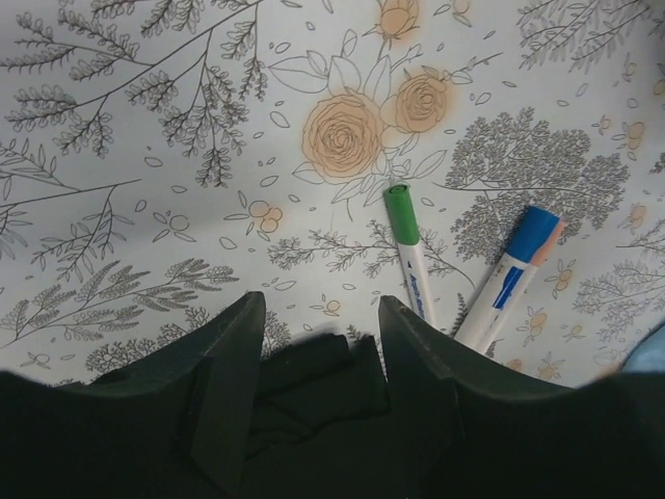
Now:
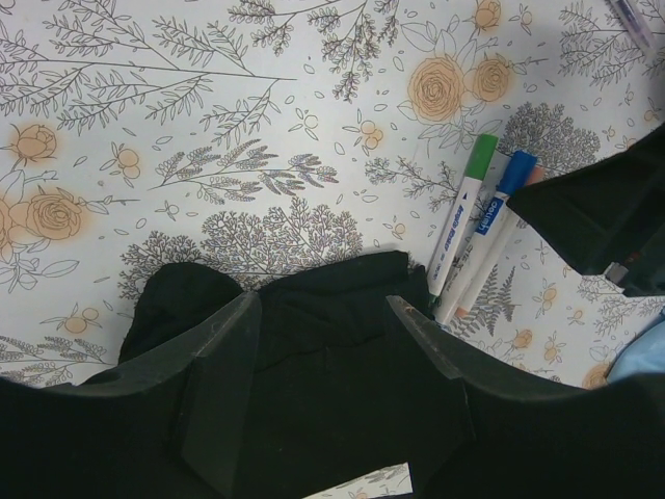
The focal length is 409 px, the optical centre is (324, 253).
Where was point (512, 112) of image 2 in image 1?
[459, 136]
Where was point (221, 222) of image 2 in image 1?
[108, 356]
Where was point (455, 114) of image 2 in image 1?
[378, 161]
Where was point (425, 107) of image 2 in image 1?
[333, 163]
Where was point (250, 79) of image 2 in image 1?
[77, 196]
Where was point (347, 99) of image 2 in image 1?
[219, 183]
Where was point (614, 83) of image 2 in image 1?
[606, 59]
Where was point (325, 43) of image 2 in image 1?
[165, 122]
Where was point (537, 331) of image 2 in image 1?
[527, 357]
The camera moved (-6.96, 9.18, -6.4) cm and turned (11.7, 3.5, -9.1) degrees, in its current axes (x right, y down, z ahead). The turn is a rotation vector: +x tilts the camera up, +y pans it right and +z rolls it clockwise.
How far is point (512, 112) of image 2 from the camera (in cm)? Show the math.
Match in image 1: (459, 136)
Lens distortion: small
Corrected for the turn = (459, 136) rotated by (-11.7, -3.5, 9.1) degrees = (438, 243)
Parallax in y = 243 - 112 = 131 px
Pixels from centre = 243 - 253 = -10 px
Depth = (focal length × move down - pixels from centre × move ahead) / parallax = (409 × 9.18 - (-10) × (-6.4)) / 131 = (3754.62 - 64) / 131 = 3690.62 / 131 = 28.2 cm
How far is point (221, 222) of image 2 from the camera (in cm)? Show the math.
Match in image 1: (108, 356)
Lens distortion: small
Corrected for the turn = (108, 356) rotated by (-11.7, -3.5, 9.1) degrees = (36, 414)
Parallax in y = 414 - 222 = 192 px
Pixels from centre = 414 - 253 = 161 px
Depth = (focal length × move down - pixels from centre × move ahead) / parallax = (409 × 9.18 - 161 × (-6.4)) / 192 = (3754.62 - (-1030.4)) / 192 = 4785.02 / 192 = 24.9 cm
